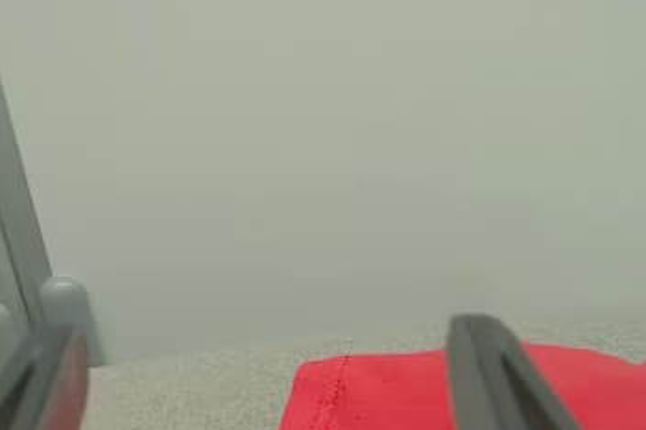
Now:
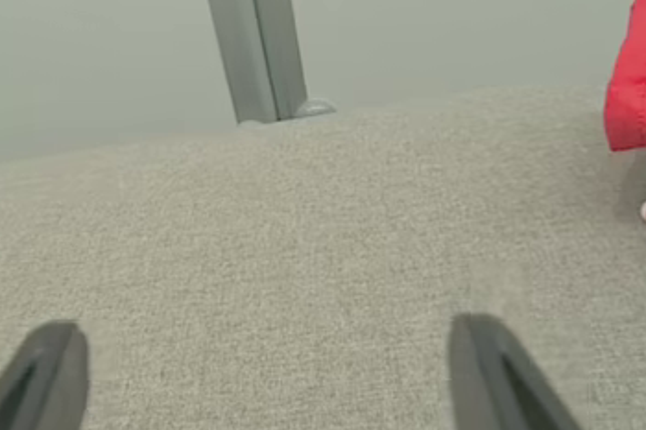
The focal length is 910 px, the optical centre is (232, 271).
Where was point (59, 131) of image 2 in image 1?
out of view
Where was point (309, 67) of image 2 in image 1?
[49, 242]
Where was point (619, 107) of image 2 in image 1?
out of view
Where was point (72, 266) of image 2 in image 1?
out of view
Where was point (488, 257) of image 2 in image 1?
out of view
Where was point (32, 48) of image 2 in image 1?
out of view
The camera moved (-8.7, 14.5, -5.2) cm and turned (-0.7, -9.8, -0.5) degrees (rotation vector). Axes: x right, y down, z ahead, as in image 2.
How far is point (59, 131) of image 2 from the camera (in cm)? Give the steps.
Same point in image 1: out of view, so can't triangulate
Depth ≈ 82.1 cm
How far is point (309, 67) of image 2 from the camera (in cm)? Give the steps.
Same point in image 1: (49, 242)
Lens distortion: small
Without the rotation = (49, 242) rotated by (0.7, 9.8, 0.5) degrees = (207, 231)
Shift in y = 231 - 67 = 164 px
Pixels from centre = 231 - 271 = -40 px
Depth = (focal length · move down - pixels from centre · move ahead) / shift = (910 · 14.5 - (-40) · (-5.2)) / 164 = (13195 - 208) / 164 = 12987 / 164 = 79.2 cm
